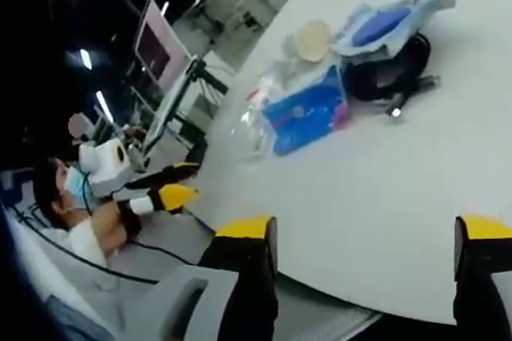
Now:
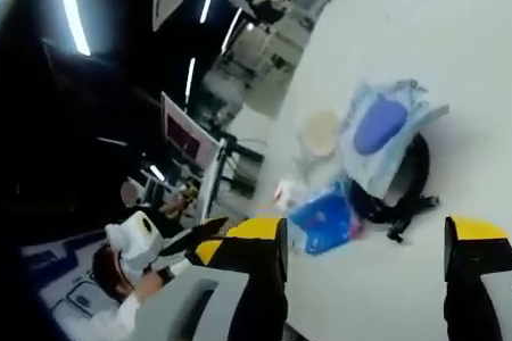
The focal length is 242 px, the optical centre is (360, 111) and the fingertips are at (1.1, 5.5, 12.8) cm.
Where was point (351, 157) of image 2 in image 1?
[346, 49]
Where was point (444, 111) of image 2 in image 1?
[450, 4]
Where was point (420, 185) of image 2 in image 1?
[418, 70]
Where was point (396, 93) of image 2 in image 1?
[399, 6]
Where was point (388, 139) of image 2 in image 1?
[391, 28]
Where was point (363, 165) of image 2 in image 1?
[366, 46]
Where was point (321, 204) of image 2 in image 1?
[302, 96]
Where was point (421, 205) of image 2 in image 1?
[420, 84]
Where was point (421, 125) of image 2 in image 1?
[433, 8]
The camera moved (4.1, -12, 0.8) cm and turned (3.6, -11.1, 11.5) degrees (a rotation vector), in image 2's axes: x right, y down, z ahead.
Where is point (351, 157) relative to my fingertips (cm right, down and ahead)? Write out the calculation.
In image 1: (346, 49)
Lens distortion: small
Without the rotation = (346, 49) rotated by (-3.6, 11.1, -11.5) degrees = (382, 64)
Disparity in y = 64 - 157 = -93 px
Pixels from centre = 64 - 111 = -47 px
Depth = (focal length * move down - pixels from centre * move ahead) / disparity = (242 * (-12) - (-47) * 0.8) / (-93) = (-2904 - (-37.6)) / (-93) = -2866.4 / (-93) = 30.8 cm
Right of the camera ≈ -1.2 cm
Down from the camera ≈ 6.0 cm
From the fingertips = (right, down, depth) - fingertips = (-1.2, 6.0, 30.8) - (1.1, 5.5, 12.8) = (-2.3, 0.5, 18.0) cm
Would the fingertips close on that exact spot? no
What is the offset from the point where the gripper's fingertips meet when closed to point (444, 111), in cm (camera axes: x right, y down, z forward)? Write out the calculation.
In image 1: (450, 4)
Lens distortion: too large to triangulate
Estimated depth ≈ 20.1 cm
Right of the camera ≈ 7.3 cm
Down from the camera ≈ 0.1 cm
From the fingertips = (right, down, depth) - fingertips = (7.3, 0.1, 20.1) - (1.1, 5.5, 12.8) = (6.2, -5.4, 7.3) cm
Would the fingertips close on that exact spot? no
